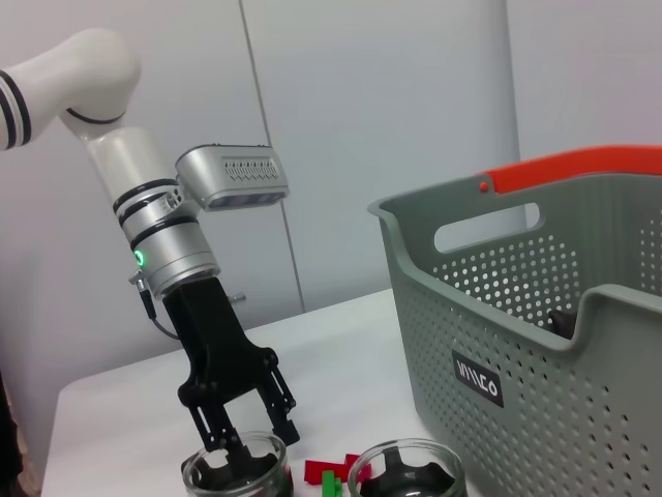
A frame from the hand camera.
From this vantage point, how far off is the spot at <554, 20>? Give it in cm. 76.9 cm
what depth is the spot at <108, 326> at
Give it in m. 0.830 m
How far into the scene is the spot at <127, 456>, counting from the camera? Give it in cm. 59.3 cm
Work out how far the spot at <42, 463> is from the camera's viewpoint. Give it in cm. 83.1 cm
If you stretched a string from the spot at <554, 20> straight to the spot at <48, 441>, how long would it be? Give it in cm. 84.0 cm
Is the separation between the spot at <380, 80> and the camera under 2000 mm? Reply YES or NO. YES
